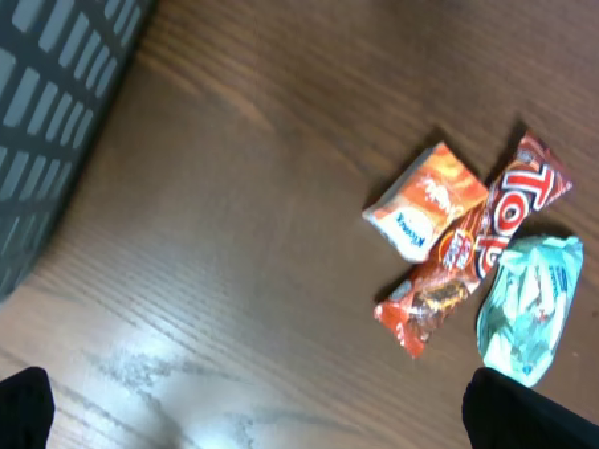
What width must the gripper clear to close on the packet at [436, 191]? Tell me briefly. I'd say 48 mm.
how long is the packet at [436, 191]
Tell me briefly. It measures roughly 74 mm.
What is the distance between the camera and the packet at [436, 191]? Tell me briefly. About 298 mm from the camera.
